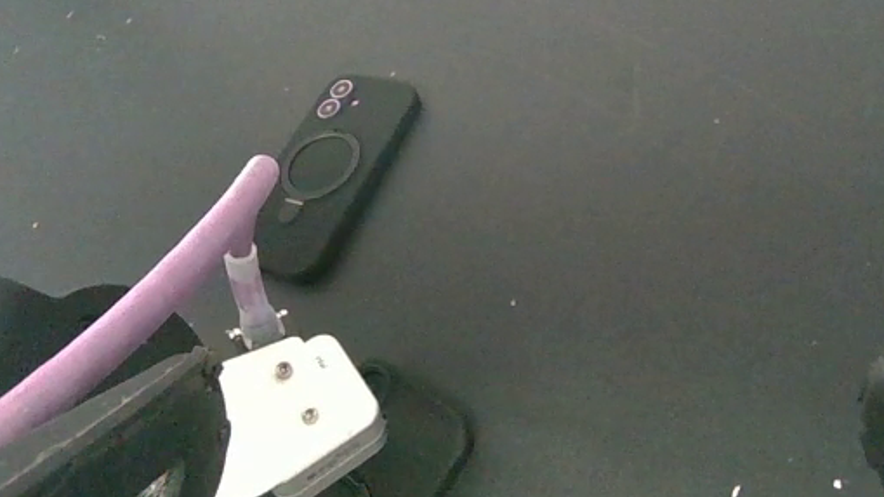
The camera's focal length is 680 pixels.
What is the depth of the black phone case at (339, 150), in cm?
45.3
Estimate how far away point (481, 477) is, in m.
0.310
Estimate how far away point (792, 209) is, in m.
0.350
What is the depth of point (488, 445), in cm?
31.7
